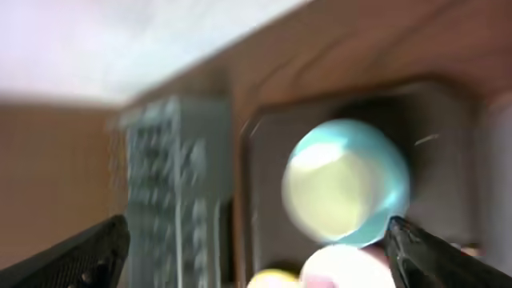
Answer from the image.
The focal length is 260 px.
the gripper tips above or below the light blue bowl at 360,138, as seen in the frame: below
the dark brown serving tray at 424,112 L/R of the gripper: right
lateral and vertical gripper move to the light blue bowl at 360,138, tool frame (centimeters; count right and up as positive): (9.5, -2.2)
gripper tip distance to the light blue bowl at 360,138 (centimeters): 17.3
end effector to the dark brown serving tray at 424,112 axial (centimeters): 15.5
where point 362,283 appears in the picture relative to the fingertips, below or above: below
